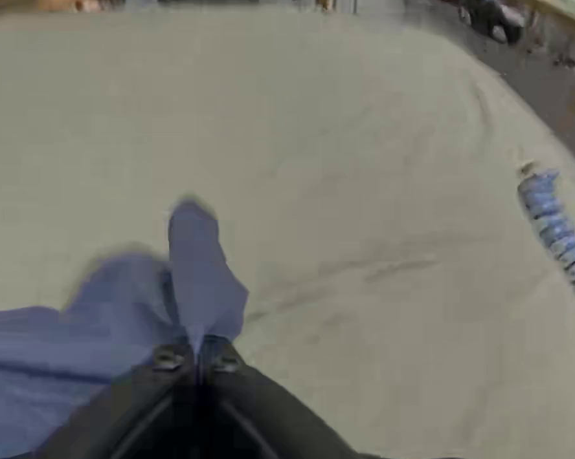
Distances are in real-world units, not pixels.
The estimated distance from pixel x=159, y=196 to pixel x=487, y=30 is 4093 millimetres.
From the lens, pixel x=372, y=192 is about 373 millimetres away.
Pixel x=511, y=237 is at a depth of 375 millimetres.
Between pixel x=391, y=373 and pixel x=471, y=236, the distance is 181 millimetres.
